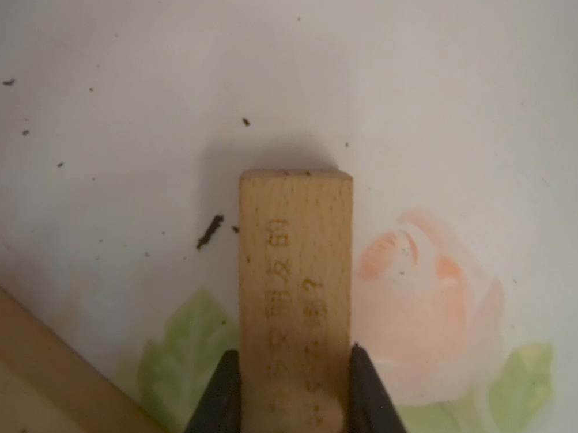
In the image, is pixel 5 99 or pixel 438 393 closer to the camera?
pixel 5 99

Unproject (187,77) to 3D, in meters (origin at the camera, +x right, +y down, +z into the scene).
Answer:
(-0.025, -0.032, 0.091)

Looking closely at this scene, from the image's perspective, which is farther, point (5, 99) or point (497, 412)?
point (497, 412)

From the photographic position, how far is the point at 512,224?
10.1 cm

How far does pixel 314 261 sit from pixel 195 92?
0.047 meters

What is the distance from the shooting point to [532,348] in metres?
0.110

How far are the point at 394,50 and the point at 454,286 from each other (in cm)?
6.0

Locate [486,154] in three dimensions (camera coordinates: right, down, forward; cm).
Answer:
(5.0, -1.5, 9.7)

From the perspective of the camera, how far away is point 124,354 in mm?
108

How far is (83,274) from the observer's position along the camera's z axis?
0.102 meters

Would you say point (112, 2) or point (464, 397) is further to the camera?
point (464, 397)

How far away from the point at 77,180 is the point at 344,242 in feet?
0.218

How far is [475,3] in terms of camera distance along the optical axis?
0.287ft

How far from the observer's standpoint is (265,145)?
9.5 centimetres

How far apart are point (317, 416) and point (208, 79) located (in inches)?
2.79

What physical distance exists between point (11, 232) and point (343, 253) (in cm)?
8.2

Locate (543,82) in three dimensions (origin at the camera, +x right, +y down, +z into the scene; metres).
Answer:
(0.064, -0.032, 0.092)

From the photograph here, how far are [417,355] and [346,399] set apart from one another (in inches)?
1.19

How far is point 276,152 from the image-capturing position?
9.6cm

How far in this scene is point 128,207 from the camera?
9.8cm

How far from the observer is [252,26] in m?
0.088
